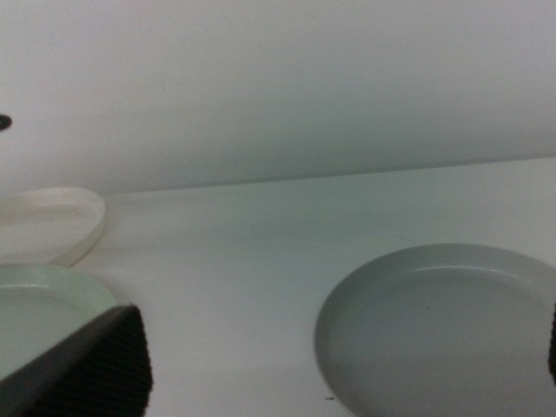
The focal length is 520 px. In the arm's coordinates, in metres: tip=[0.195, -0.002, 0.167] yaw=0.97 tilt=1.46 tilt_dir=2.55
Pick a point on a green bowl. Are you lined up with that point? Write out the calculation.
Green bowl: pixel (20, 307)
Spot straight below the gripper: below the picture
Error right in the picture ≈ -0.273 m
Error up in the picture ≈ 0.251 m
Picture right, in the arm's axes = (cos(yaw), sin(yaw)) = (cos(0.97), sin(0.97)) = (0.565, 0.825)
Picture up, in the arm's axes = (-sin(yaw), cos(yaw)) = (-0.825, 0.565)
Move = error right × picture right + error up × picture up = -0.273 × (0.565, 0.825) + 0.251 × (-0.825, 0.565) = (-0.361, -0.083) m
Goal = tip + move = (0.195, -0.002) + (-0.361, -0.083) = (-0.166, -0.085) m
Distance to move = √((-0.361)² + (-0.083)²) = 0.370 m
Lined up (within 0.02 m)? 0.370 ≥ 0.02, so no
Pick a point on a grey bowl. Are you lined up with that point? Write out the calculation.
Grey bowl: pixel (448, 313)
Spot straight below the gripper: below the picture
Error right in the picture ≈ 0.065 m
Error up in the picture ≈ 0.214 m
Picture right, in the arm's axes = (cos(yaw), sin(yaw)) = (cos(0.97), sin(0.97)) = (0.565, 0.825)
Picture up, in the arm's axes = (-sin(yaw), cos(yaw)) = (-0.825, 0.565)
Move = error right × picture right + error up × picture up = 0.065 × (0.565, 0.825) + 0.214 × (-0.825, 0.565) = (-0.140, 0.175) m
Goal = tip + move = (0.195, -0.002) + (-0.140, 0.175) = (0.055, 0.173) m
Distance to move = √((-0.140)² + 0.175²) = 0.224 m
Lined up (within 0.02 m)? 0.224 ≥ 0.02, so no
